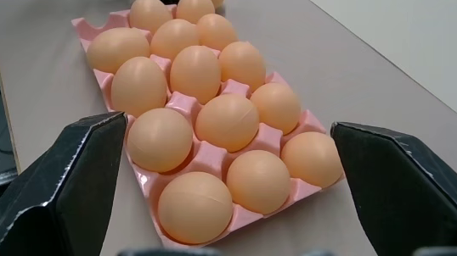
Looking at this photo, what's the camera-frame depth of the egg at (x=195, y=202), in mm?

180 millimeters

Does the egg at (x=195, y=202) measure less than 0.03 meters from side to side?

no

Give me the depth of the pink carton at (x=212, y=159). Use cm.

21.2 centimeters

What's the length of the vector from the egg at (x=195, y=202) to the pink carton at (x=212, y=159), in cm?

3.8 centimeters

